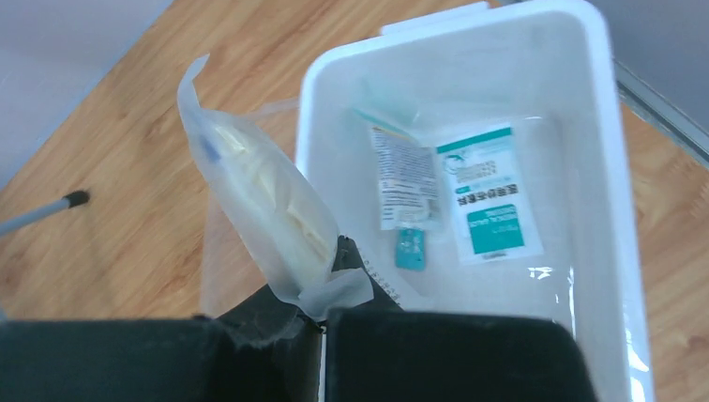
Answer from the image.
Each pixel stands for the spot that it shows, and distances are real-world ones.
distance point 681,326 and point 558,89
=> 16.5 cm.
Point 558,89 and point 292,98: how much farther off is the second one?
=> 14.0 cm.
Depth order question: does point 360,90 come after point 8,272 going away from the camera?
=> No.
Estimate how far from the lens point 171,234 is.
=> 44.0 cm.
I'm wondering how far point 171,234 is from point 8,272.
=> 31.5 cm.
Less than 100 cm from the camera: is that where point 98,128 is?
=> Yes.
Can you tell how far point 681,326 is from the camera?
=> 25.3 cm.
